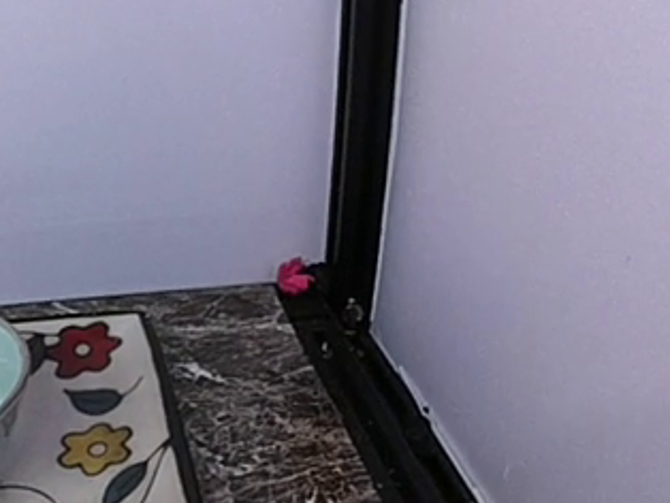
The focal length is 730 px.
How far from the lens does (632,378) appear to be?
0.265 meters

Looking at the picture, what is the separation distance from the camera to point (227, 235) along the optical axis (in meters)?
0.498

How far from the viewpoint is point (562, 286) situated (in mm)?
309

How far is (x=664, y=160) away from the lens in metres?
0.244

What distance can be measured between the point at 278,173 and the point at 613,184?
0.267 m

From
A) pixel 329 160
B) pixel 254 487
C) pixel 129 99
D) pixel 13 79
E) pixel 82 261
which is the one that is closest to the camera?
pixel 254 487

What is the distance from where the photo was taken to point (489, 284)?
368 mm

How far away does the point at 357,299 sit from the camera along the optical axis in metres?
0.521

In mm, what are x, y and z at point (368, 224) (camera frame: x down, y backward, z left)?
(-18, -499, -23)

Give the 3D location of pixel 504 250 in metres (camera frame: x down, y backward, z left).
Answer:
(-0.001, -0.353, -0.083)

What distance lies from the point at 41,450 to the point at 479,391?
0.224 meters

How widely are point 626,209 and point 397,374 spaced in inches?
9.45

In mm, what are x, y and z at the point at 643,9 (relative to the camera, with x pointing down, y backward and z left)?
(-89, -245, -115)

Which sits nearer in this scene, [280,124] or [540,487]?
[540,487]

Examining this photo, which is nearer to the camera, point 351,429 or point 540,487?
point 540,487

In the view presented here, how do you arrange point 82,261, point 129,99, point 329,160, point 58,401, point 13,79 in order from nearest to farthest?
point 58,401
point 13,79
point 129,99
point 82,261
point 329,160

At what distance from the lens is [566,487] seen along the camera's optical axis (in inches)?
11.92

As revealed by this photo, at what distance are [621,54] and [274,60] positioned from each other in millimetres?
252

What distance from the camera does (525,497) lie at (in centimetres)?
33.2

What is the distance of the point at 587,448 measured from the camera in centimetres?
29.0

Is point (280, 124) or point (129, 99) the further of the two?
point (280, 124)

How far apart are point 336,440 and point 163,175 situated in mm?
219

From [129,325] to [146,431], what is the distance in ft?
0.305
